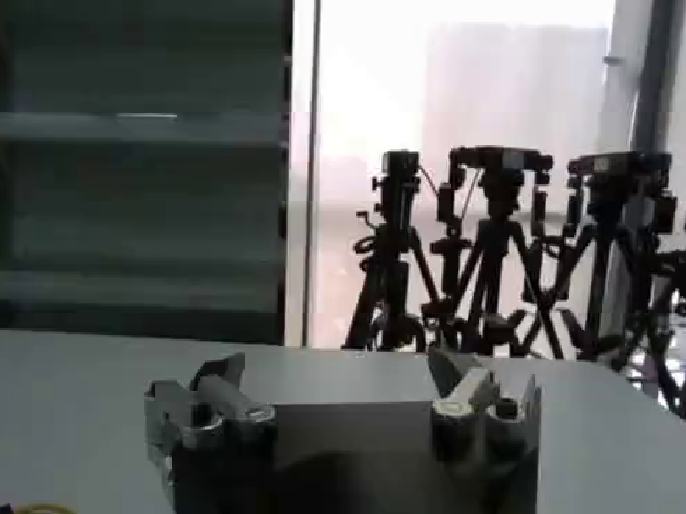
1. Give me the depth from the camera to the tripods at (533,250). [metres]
1.21 meters.
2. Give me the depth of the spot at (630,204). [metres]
1.14 meters.
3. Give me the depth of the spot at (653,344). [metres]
1.06 meters.
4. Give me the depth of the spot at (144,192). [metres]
1.35 meters.
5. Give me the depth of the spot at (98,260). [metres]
1.38 meters.
